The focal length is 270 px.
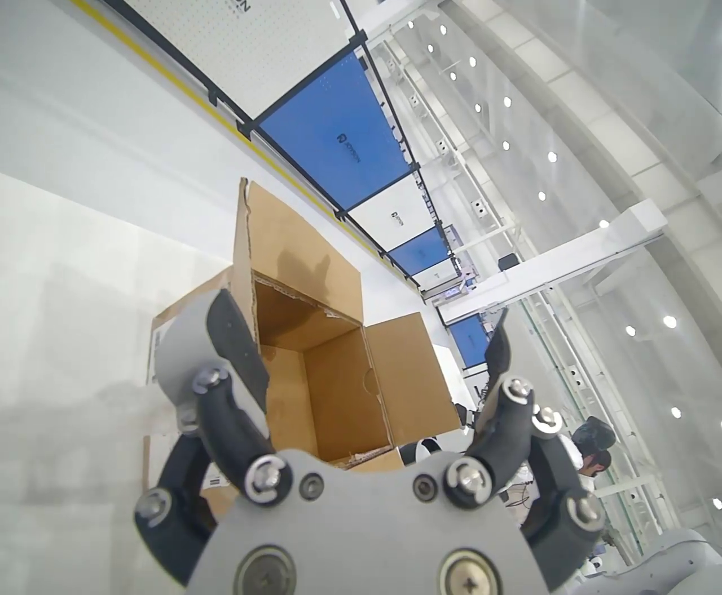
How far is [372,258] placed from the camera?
4.08m

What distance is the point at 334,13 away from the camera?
1597mm

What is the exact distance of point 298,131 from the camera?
7.351 ft

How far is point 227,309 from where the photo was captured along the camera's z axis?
0.10 metres

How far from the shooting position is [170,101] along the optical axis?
1.48 metres

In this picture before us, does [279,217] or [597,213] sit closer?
[279,217]

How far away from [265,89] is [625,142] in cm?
579.6

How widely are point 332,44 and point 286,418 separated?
7.614 ft

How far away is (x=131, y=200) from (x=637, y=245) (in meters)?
6.51

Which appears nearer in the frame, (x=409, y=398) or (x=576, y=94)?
(x=409, y=398)

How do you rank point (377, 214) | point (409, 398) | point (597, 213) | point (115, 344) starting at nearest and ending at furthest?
point (115, 344)
point (409, 398)
point (377, 214)
point (597, 213)

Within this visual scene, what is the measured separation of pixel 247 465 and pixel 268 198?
362mm

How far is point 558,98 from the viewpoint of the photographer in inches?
188.81

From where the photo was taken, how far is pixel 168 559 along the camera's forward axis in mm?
57

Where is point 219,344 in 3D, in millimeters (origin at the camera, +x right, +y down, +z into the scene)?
(-47, 15, 84)

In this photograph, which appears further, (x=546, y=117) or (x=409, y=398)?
(x=546, y=117)

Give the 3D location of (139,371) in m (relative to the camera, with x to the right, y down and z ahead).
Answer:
(-0.274, 0.089, 0.309)

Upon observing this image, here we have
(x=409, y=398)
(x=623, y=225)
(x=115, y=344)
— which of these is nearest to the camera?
(x=115, y=344)

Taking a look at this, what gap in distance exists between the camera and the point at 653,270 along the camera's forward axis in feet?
15.53

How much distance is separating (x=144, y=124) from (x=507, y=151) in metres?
7.64

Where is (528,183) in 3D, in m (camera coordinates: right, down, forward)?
(3.915, -2.798, 6.482)

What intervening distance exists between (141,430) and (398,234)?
4052 millimetres

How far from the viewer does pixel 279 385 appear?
49.3cm
